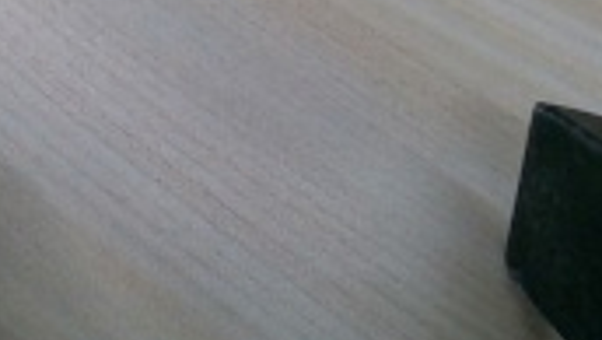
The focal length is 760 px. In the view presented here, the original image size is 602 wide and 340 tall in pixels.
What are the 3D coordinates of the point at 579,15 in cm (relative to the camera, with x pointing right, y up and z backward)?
(4.4, 2.5, -13.3)

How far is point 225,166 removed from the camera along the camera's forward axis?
11.1cm

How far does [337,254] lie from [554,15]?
0.056 m

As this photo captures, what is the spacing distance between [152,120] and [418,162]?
39mm

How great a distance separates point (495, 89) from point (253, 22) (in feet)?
0.125

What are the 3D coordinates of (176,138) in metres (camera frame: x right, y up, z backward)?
(-0.018, 0.005, -0.112)

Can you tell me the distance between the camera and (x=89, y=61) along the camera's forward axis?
113mm

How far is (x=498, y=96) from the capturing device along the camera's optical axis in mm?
124

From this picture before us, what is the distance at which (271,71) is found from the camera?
0.119 meters

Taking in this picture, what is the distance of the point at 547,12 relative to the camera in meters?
0.132

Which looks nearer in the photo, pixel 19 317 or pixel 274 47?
pixel 19 317

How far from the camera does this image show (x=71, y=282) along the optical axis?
0.101 meters

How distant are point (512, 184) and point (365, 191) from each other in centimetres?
2.2

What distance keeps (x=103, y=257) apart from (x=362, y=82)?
0.156ft

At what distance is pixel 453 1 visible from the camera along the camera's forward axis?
0.130 meters

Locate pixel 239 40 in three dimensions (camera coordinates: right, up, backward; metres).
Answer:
(-0.010, 0.020, -0.120)

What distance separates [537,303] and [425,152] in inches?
0.98

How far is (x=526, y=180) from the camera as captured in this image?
0.303 ft

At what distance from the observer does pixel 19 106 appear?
10.9 centimetres
